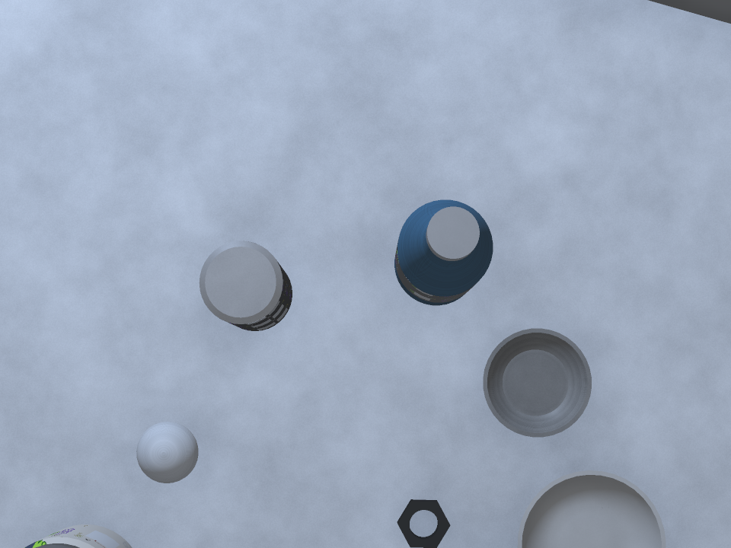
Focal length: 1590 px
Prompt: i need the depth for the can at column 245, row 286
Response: 1000 millimetres

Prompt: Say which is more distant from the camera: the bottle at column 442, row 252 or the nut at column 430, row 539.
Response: the nut

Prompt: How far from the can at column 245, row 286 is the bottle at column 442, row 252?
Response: 155 millimetres

